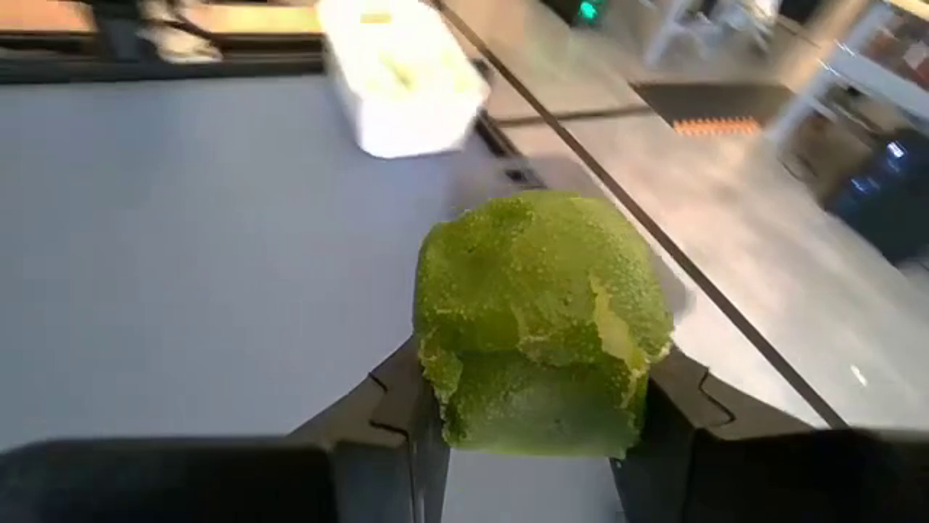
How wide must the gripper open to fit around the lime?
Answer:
0.043 m
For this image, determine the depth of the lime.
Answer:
0.074 m
